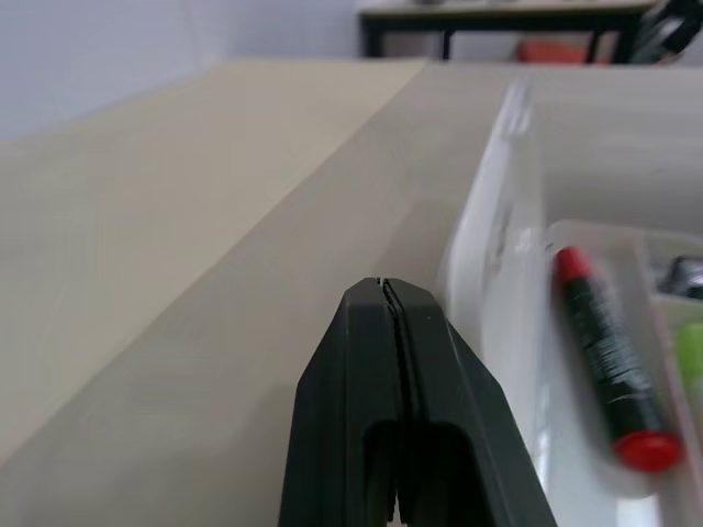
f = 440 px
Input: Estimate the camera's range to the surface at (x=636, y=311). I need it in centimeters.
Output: Roughly 19.3 centimeters.
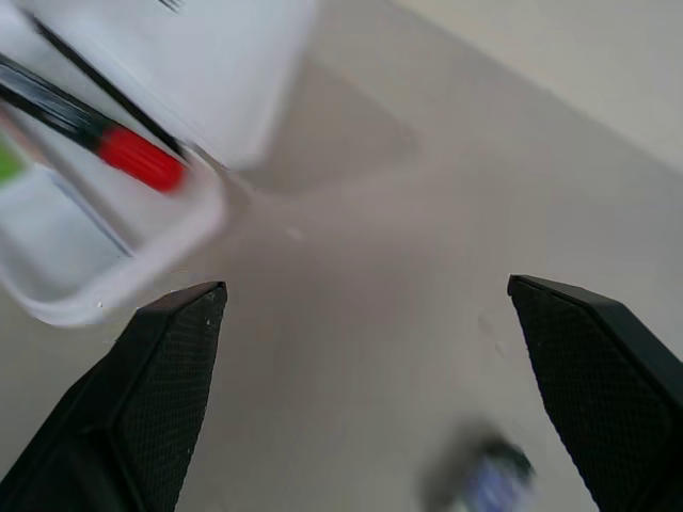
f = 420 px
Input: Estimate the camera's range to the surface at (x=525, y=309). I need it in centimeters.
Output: Roughly 9.5 centimeters.
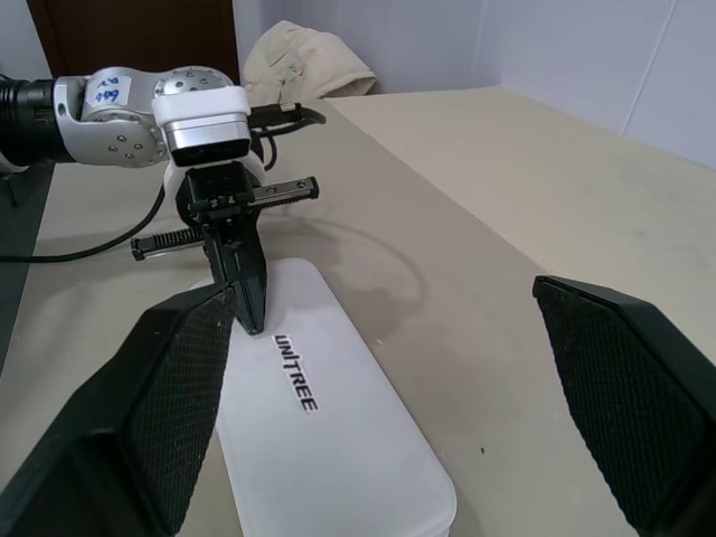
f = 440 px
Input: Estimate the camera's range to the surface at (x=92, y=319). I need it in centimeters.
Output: Roughly 31.9 centimeters.
